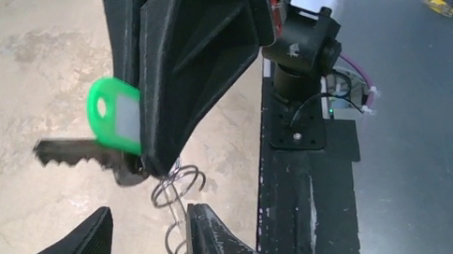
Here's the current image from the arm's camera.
distance gripper fingertips→the green tag at column 114, row 114?
Options: 4.0 cm | 0.9 cm | 0.4 cm | 1.9 cm
4.0 cm
Say whether the dark toothed key at column 73, row 154 is less than 1.8 cm from the pincer tips.
Options: Yes | No
No
